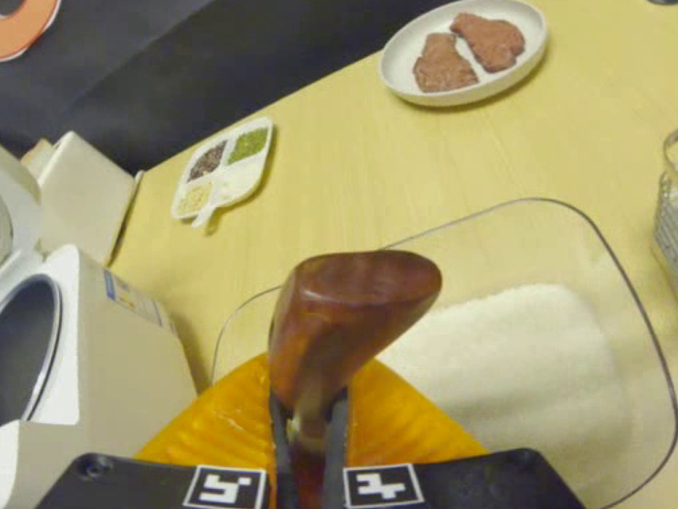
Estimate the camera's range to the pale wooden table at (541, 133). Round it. roughly 13 inches
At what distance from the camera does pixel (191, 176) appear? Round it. roughly 23 inches
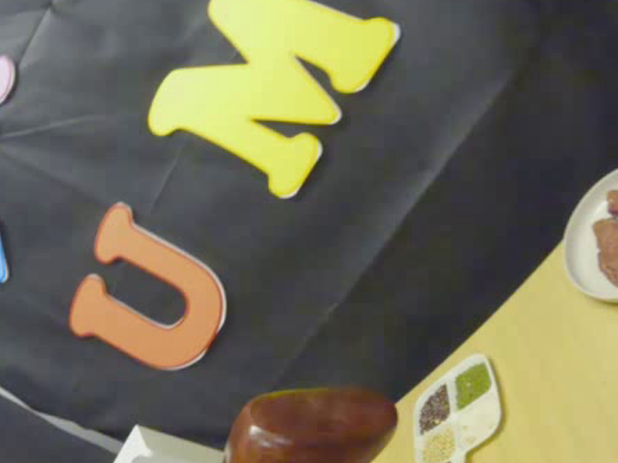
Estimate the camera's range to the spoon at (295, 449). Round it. roughly 3 inches
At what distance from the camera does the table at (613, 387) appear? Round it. roughly 14 inches
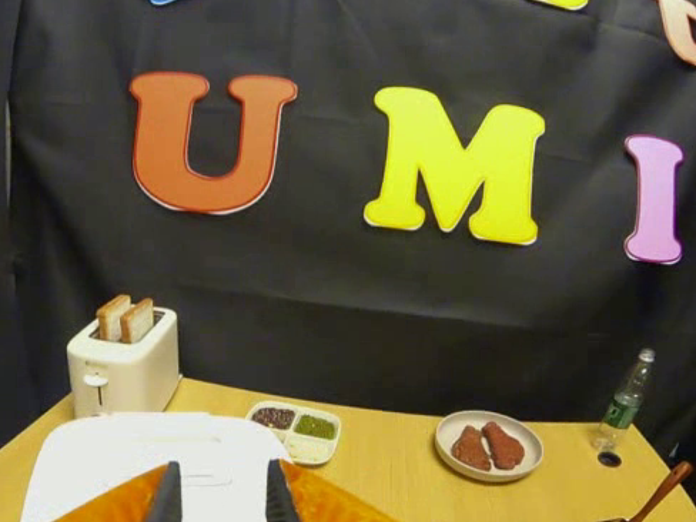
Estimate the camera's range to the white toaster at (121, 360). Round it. roughly 21 inches
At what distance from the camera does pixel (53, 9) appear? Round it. roughly 25 inches
